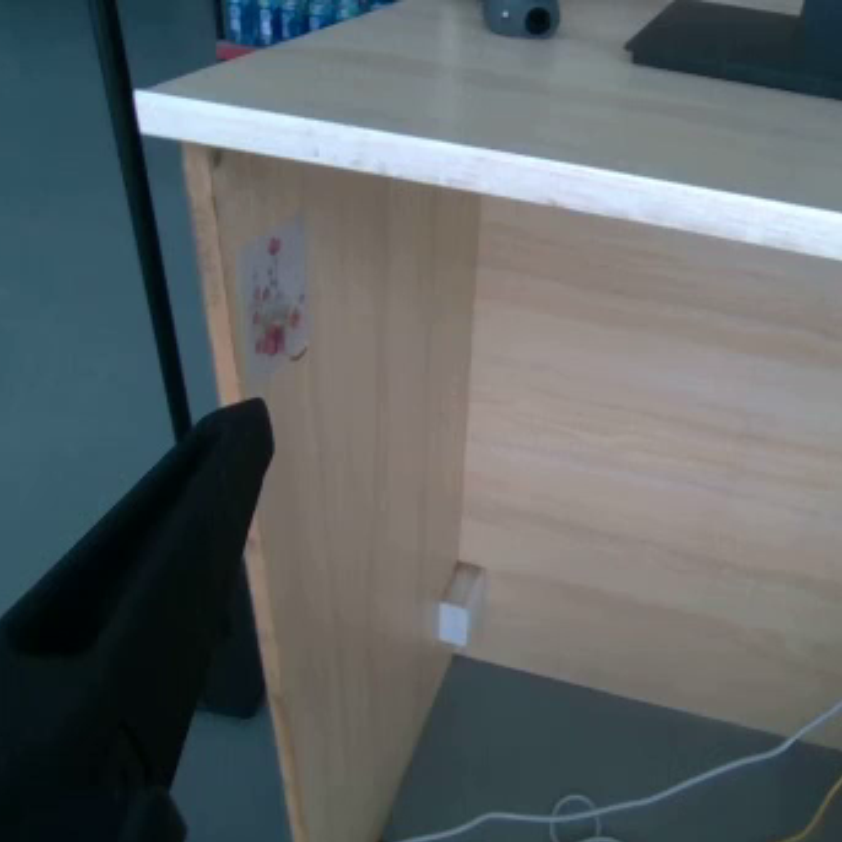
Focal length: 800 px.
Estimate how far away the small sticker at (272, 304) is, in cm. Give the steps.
Physical span: about 8.4 cm
Edges: (270, 235), (275, 370)
Apparent span = sqrt((275 - 270)^2 + (370 - 235)^2) = 135 px
Depth = focal length * physical span / apparent span = 800 * 8.4 / 135 = 49.8 cm
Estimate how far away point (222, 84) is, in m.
0.36
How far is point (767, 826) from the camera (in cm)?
106.7
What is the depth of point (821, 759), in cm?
112.7
